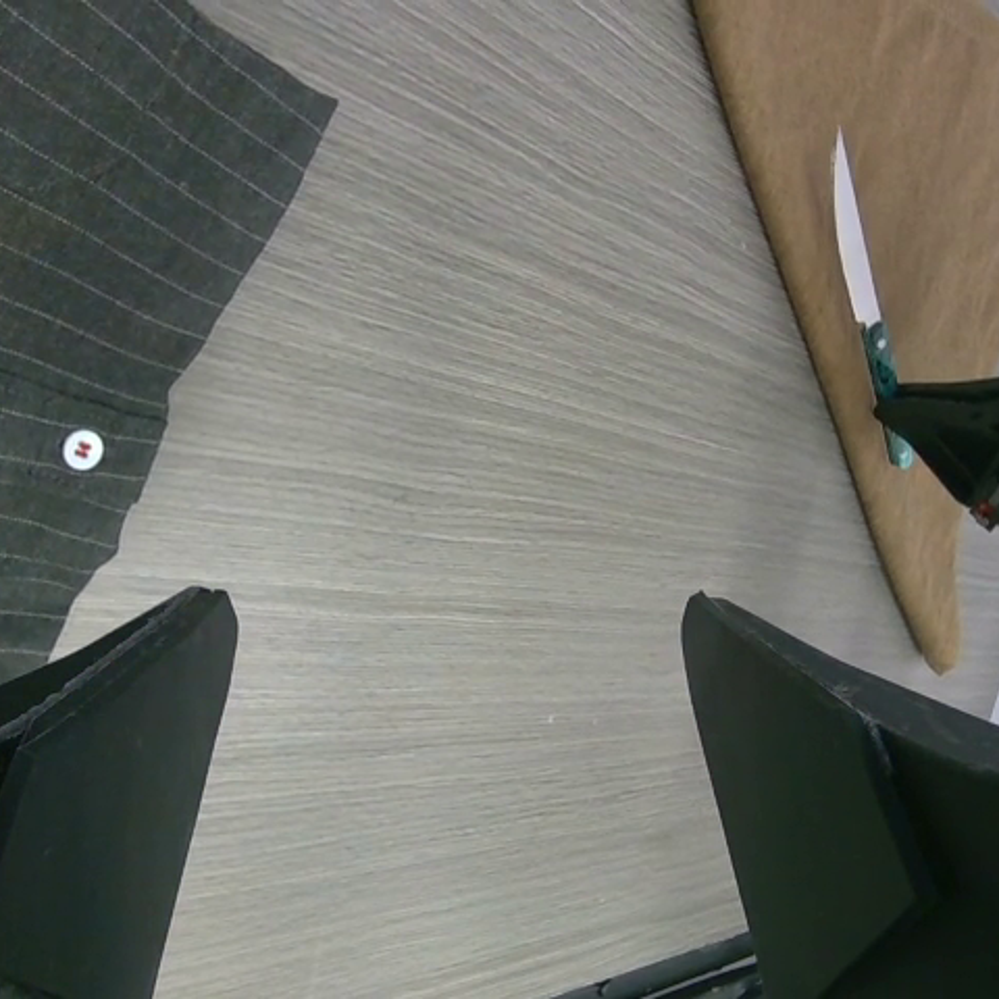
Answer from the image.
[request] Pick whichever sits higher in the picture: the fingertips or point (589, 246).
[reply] point (589, 246)
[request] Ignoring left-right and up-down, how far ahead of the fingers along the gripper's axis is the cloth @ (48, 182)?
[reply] 10.2cm
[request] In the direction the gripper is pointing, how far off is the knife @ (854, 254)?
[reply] 33.5cm
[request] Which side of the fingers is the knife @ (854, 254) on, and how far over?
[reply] right by 23.0cm
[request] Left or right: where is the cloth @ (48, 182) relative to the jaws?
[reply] left
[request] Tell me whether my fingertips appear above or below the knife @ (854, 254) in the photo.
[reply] below
